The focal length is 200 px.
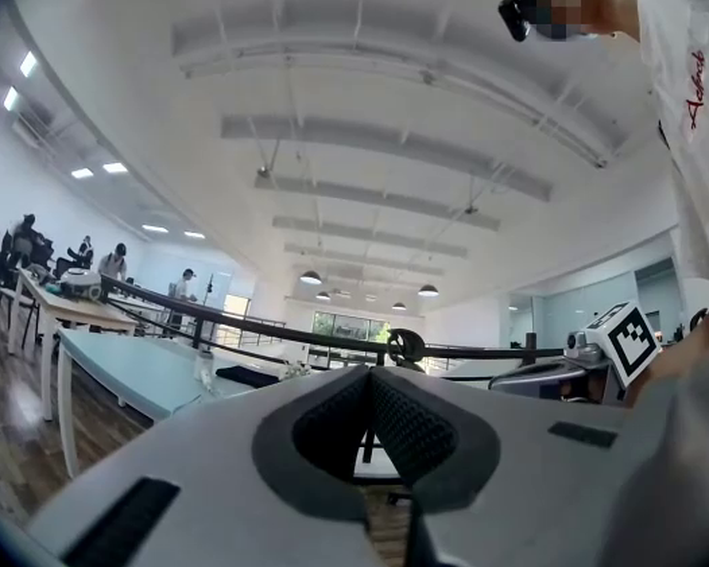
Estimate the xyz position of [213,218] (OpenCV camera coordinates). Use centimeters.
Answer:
(-244.9, -106.9, 302.8)

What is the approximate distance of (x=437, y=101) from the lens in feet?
5.694

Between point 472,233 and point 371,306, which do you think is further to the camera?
point 371,306

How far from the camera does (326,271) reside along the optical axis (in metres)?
7.087

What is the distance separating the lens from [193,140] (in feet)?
6.544

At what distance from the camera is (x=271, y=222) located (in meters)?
5.318

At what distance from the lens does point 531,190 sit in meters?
2.545

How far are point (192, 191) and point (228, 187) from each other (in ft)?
3.105

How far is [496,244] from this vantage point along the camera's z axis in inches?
172.29

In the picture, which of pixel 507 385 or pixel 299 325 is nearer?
pixel 507 385

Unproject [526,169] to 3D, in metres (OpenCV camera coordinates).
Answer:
(2.729, -1.780, 2.290)

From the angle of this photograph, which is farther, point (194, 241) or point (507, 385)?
point (194, 241)

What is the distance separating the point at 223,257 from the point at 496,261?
720.6cm

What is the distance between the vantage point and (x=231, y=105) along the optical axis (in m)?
2.031

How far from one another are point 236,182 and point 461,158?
405.5 centimetres

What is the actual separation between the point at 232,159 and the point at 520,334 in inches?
305.20

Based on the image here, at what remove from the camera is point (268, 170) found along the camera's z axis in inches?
95.82
